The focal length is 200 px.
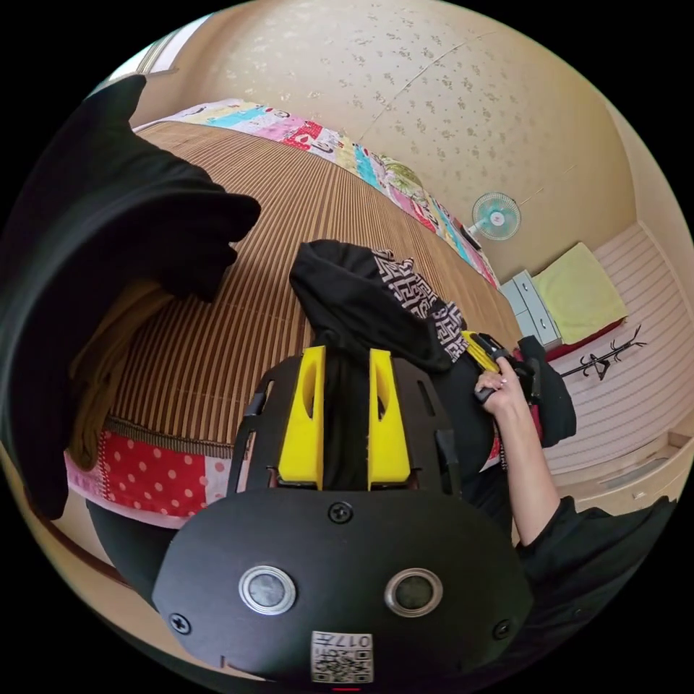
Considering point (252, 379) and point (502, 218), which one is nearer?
point (252, 379)

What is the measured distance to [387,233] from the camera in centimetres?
51.5

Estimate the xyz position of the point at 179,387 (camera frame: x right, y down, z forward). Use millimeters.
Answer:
(-158, 31, 147)

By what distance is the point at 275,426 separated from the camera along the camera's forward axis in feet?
0.247

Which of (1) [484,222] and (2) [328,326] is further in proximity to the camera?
(1) [484,222]

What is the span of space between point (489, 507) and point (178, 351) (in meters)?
0.693

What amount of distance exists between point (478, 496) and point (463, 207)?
192.7cm

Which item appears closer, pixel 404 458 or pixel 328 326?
pixel 404 458

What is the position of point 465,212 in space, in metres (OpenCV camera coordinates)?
(0.974, -1.205, 1.313)

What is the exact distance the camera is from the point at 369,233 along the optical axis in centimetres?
44.8

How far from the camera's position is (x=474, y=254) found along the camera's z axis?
1142 millimetres

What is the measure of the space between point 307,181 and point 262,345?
480 mm

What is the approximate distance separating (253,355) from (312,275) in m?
0.125

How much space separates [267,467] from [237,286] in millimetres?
221

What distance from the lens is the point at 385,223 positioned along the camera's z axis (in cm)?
53.9

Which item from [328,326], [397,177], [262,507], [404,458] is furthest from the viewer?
[397,177]

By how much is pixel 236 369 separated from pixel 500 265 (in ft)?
8.395

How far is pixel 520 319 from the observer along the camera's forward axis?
1711 millimetres

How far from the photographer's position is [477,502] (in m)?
0.381

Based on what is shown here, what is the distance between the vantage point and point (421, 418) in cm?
8.0

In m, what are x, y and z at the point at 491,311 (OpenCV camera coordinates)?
(0.679, -0.203, 0.826)

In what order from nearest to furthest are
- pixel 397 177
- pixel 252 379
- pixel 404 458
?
1. pixel 404 458
2. pixel 252 379
3. pixel 397 177

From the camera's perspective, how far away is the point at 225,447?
0.499 ft
